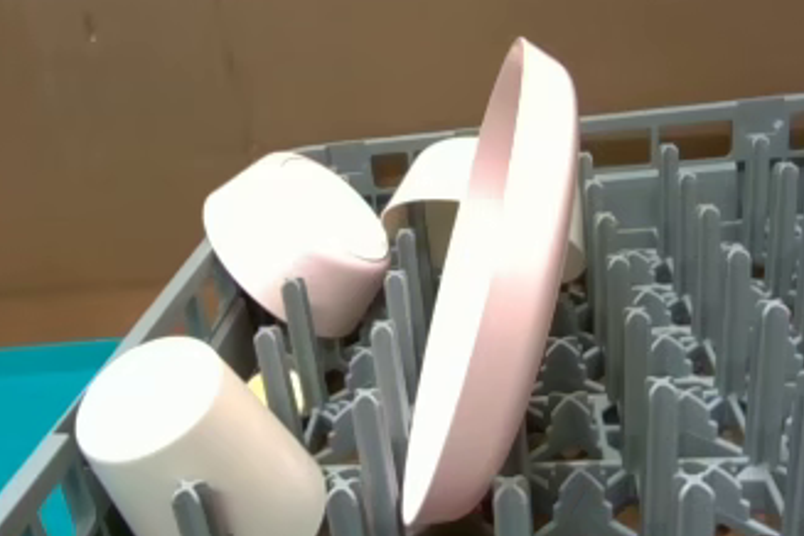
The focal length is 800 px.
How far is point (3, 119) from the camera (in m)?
0.619
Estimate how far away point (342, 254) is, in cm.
42.9
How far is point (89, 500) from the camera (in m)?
0.301
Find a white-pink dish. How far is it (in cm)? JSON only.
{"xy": [512, 222], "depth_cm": 21.4}
